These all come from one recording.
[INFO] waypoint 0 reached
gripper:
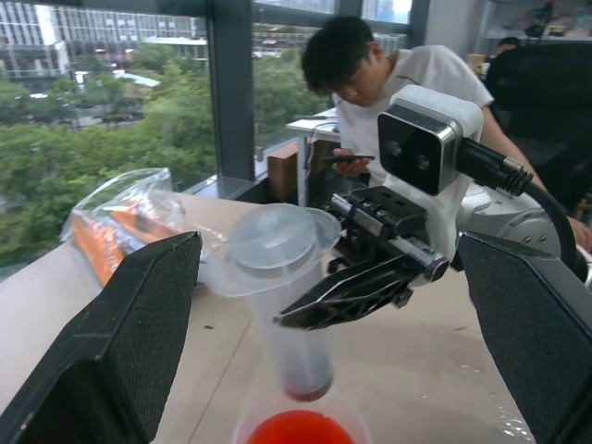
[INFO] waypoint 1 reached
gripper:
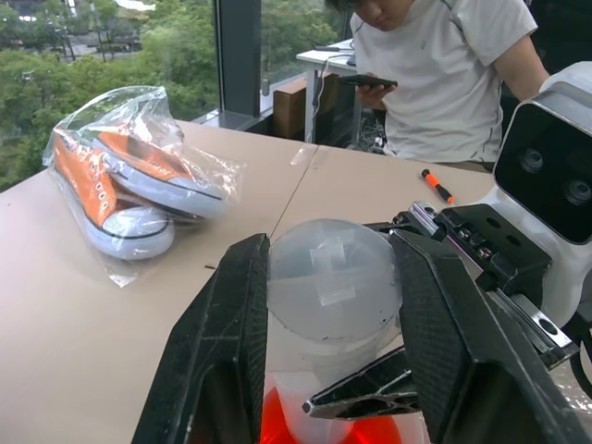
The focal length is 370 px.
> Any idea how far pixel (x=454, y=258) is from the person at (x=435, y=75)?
94.8 cm.
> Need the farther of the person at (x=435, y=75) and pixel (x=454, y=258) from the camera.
The person at (x=435, y=75).
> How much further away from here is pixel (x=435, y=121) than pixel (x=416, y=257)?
86.0 cm.
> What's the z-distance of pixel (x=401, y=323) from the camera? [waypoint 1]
9.8 cm.
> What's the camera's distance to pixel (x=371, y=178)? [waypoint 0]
110.3 cm.
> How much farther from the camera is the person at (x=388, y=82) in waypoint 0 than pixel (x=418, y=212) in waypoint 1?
80.5 cm.
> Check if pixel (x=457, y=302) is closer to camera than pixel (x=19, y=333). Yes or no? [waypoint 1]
Yes.
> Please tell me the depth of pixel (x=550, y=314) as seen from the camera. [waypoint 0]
6.5 cm.
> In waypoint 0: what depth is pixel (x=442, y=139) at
16.1 cm.
